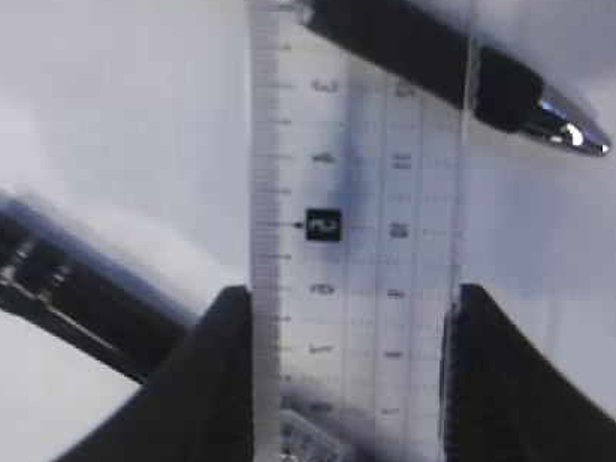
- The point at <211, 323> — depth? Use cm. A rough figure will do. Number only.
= 10
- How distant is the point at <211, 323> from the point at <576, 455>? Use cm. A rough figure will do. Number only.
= 5
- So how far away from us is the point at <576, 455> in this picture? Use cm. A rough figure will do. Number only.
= 7
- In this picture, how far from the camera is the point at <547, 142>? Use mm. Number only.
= 126
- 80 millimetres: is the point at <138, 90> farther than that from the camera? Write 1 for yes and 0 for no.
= 1
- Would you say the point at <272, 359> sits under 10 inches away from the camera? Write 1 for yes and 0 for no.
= 1
